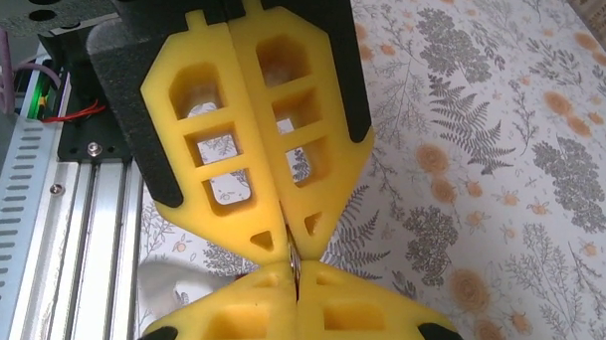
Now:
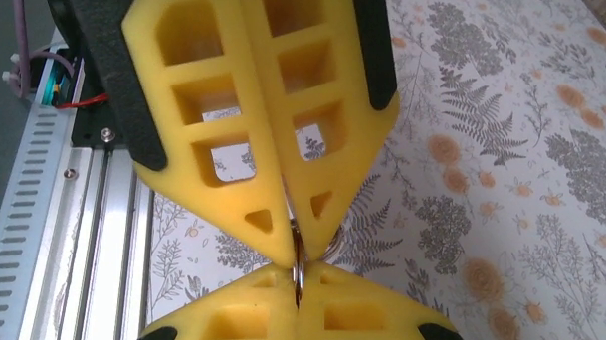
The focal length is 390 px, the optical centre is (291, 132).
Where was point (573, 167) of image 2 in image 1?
[560, 175]
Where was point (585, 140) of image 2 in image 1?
[572, 148]
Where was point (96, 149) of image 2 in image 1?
[82, 163]
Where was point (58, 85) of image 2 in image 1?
[44, 97]
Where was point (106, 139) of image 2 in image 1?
[93, 153]
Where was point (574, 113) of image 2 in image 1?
[561, 120]
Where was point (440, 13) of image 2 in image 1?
[429, 19]
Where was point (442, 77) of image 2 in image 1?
[431, 84]
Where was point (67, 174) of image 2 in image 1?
[53, 190]
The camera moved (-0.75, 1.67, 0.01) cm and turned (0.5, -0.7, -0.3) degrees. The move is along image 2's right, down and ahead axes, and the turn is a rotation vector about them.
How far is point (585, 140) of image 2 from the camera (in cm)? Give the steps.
Same point in image 1: (572, 148)
Lens distortion: small
With the camera's turn undone = (572, 148) rotated by (-0.5, 0.7, 0.3) degrees = (579, 153)
Disparity in y = 153 - 140 = 13 px
Pixels from centre = 153 - 132 = 21 px
Depth = (focal length × move down - pixels from centre × move ahead) / disparity = (390 × 1.67 - 21 × 0.01) / 13 = (651.3 - 0.21) / 13 = 651.09 / 13 = 50.1 cm
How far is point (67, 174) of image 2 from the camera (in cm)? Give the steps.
Same point in image 1: (53, 190)
Lens distortion: small
With the camera's turn undone = (53, 190) rotated by (-0.5, 0.7, 0.3) degrees = (59, 192)
Disparity in y = 192 - 174 = 18 px
Pixels from centre = 192 - 132 = 60 px
Depth = (focal length × move down - pixels from centre × move ahead) / disparity = (390 × 1.67 - 60 × 0.01) / 18 = (651.3 - 0.6) / 18 = 650.7 / 18 = 36.2 cm
